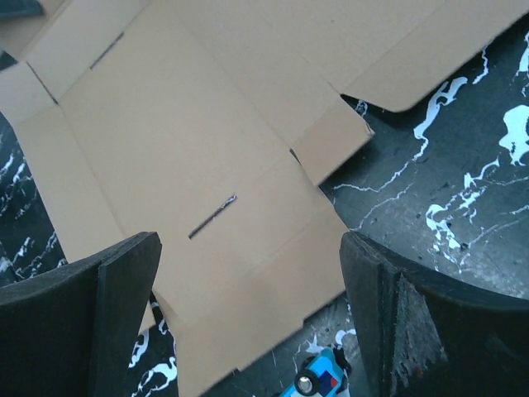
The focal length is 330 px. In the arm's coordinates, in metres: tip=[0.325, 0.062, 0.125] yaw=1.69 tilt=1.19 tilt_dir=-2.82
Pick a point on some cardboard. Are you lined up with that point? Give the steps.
Cardboard: at (201, 109)
Where the gripper would land if it went straight down: (315, 257)
Offset right in the image ≈ -0.107 m
Offset up in the image ≈ 0.150 m
Image right, in the arm's axes = (cos(yaw), sin(yaw)) = (cos(1.69), sin(1.69)) = (-0.119, 0.993)
Image up, in the arm's axes = (-sin(yaw), cos(yaw)) = (-0.993, -0.119)
Move = offset right × image right + offset up × image up = -0.107 × (-0.119, 0.993) + 0.150 × (-0.993, -0.119) = (-0.136, -0.124) m
New position = tip + move = (0.325, 0.062) + (-0.136, -0.124) = (0.189, -0.062) m
Length of the move = √((-0.136)² + (-0.124)²) = 0.184 m
Lined up (within 0.02 m)? 0.184 ≥ 0.02, so no
